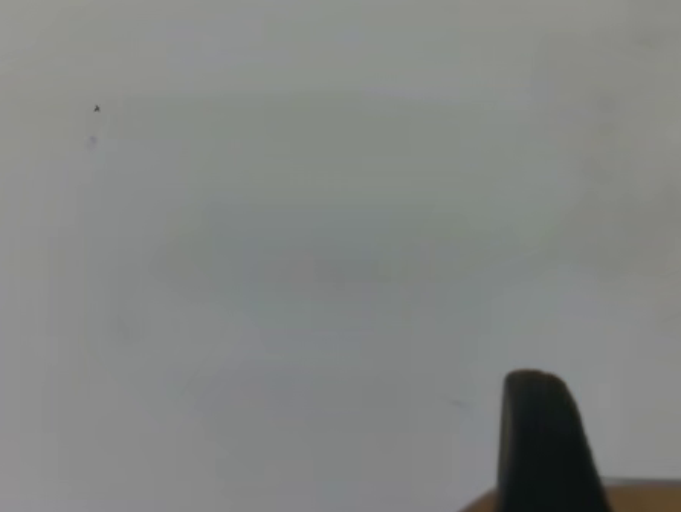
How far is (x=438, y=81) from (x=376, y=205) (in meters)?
0.09

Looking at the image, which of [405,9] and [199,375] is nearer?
[199,375]

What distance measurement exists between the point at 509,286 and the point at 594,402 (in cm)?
7.5

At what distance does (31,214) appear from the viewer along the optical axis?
525mm

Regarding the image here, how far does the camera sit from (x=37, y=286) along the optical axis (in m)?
0.51

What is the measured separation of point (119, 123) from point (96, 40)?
0.06 m

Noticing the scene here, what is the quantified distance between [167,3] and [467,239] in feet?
0.79

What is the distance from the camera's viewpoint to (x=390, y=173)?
1.749 ft

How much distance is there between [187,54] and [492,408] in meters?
0.28

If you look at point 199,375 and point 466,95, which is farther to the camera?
point 466,95

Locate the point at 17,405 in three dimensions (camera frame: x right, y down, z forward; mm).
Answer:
(-162, 75, 483)

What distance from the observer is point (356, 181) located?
0.53 metres

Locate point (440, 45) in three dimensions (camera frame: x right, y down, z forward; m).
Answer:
(0.061, -0.130, 0.569)

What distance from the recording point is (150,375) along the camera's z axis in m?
0.49

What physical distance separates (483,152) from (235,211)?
146mm

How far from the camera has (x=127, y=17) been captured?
57.7 cm

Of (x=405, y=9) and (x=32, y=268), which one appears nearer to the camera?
(x=32, y=268)

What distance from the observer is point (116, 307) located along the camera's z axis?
50.3 cm

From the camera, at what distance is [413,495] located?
46.0 centimetres

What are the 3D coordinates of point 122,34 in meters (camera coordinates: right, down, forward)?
(-0.132, -0.135, 0.572)

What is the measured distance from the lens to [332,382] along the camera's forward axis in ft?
1.59
